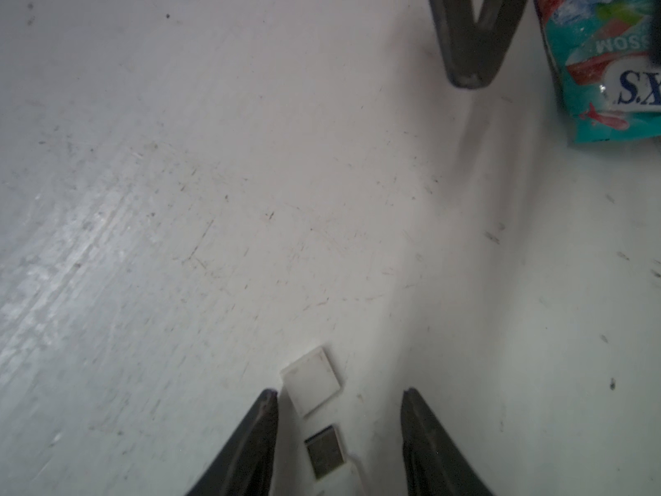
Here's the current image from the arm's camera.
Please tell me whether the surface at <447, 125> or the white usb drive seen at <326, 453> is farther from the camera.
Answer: Probably the surface at <447, 125>.
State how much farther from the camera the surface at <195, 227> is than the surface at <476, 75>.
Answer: The surface at <195, 227> is farther by 1.0 inches.
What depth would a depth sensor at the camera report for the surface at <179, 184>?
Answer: It's roughly 4.3 inches from the lens.
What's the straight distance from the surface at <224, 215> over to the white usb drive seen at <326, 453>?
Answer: Close to 3.6 inches.
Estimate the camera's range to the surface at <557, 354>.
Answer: The surface at <557, 354> sits about 5.9 inches away.
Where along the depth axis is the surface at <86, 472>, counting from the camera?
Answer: The surface at <86, 472> sits about 3.4 inches away.
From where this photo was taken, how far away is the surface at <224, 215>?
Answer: Maybe 4.4 inches.
